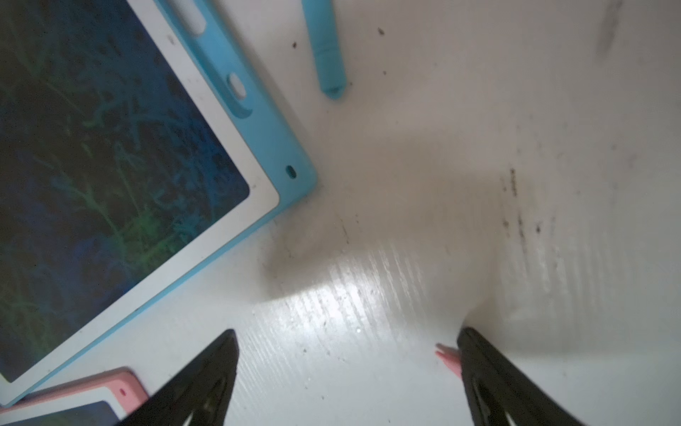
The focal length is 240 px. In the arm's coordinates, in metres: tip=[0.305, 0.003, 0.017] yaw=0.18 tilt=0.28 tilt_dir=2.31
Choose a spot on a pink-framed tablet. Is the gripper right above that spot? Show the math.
Pink-framed tablet: pixel (95, 401)
Going straight down, the gripper lands at: (347, 331)
Offset right in the image: about -0.155 m
Offset up in the image: about -0.068 m
Image right, in the arm's axes = (cos(yaw), sin(yaw)) = (cos(0.18), sin(0.18)) = (0.984, 0.179)
Image up, in the arm's axes = (-sin(yaw), cos(yaw)) = (-0.179, 0.984)
Move = offset right * image right + offset up * image up = -0.155 * (0.984, 0.179) + (-0.068) * (-0.179, 0.984) = (-0.140, -0.095) m
Goal = tip + move = (0.305, 0.003) + (-0.140, -0.095) = (0.165, -0.092) m
Length of the move = sqrt((-0.140)^2 + (-0.095)^2) = 0.169 m
Lined up (within 0.02 m)? 0.169 >= 0.02, so no
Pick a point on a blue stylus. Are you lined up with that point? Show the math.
Blue stylus: pixel (330, 70)
Going straight down, the gripper lands at: (347, 331)
Offset right in the image: about -0.005 m
Offset up in the image: about 0.094 m
Image right, in the arm's axes = (cos(yaw), sin(yaw)) = (cos(0.18), sin(0.18)) = (0.984, 0.179)
Image up, in the arm's axes = (-sin(yaw), cos(yaw)) = (-0.179, 0.984)
Move = offset right * image right + offset up * image up = -0.005 * (0.984, 0.179) + 0.094 * (-0.179, 0.984) = (-0.022, 0.092) m
Goal = tip + move = (0.305, 0.003) + (-0.022, 0.092) = (0.283, 0.095) m
Length of the move = sqrt((-0.022)^2 + 0.092^2) = 0.095 m
Lined up (within 0.02 m)? 0.095 >= 0.02, so no
